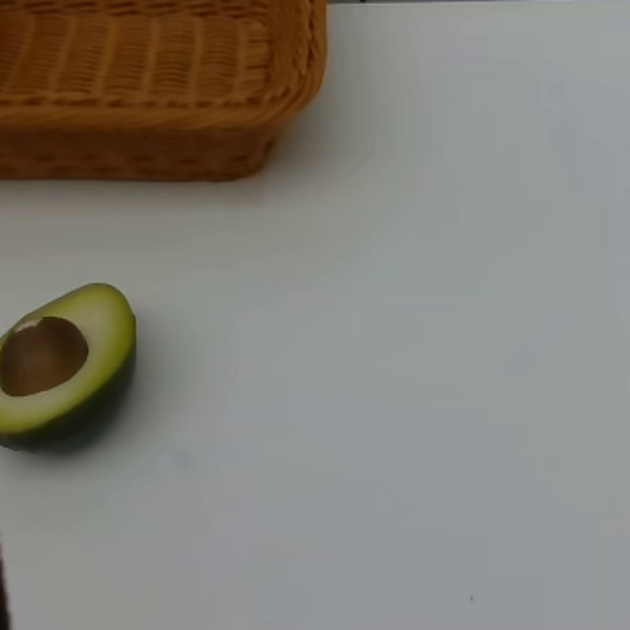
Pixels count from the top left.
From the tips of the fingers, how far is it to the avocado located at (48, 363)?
Something like 336 millimeters.
